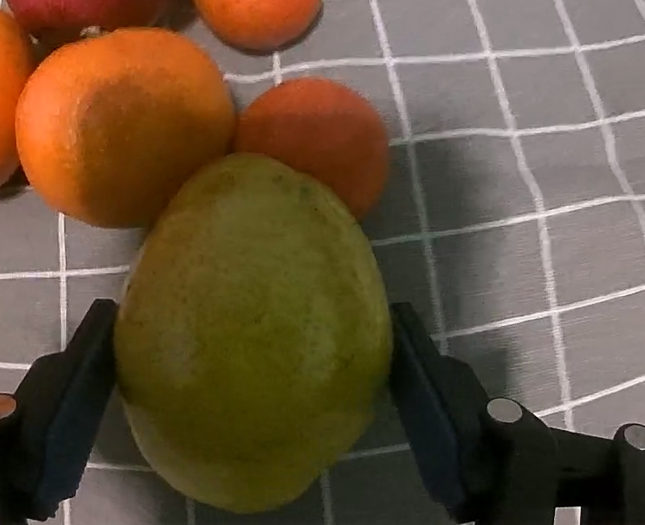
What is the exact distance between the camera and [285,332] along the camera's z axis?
0.087 m

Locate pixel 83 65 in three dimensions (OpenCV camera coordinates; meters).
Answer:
(-0.059, -0.048, 0.105)

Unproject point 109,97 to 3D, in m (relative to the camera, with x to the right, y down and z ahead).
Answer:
(-0.050, -0.039, 0.105)

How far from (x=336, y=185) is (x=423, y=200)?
4.5cm

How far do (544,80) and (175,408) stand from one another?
0.546ft

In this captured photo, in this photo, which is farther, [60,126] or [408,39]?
[408,39]

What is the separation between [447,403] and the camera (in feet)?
0.273

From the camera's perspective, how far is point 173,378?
0.087 meters

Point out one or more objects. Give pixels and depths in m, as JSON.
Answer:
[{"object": "yellow-green fruit", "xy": [253, 335], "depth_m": 0.085}]

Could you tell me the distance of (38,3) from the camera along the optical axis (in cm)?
11.3

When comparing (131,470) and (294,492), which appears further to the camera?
(131,470)

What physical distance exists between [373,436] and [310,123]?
93mm

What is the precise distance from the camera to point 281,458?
91 millimetres

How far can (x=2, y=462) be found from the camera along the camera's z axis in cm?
6.0

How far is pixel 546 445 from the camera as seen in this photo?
0.071 meters

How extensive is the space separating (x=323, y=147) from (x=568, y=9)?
0.444 feet

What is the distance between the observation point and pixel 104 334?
9.6cm

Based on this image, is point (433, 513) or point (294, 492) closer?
point (294, 492)
